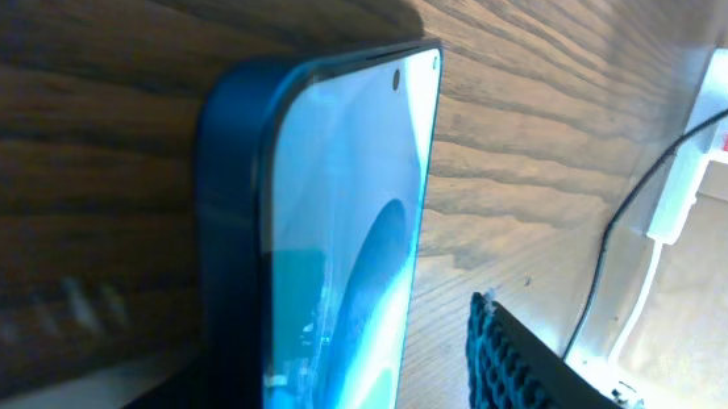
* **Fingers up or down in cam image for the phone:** up
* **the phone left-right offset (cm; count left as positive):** 1
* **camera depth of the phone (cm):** 7
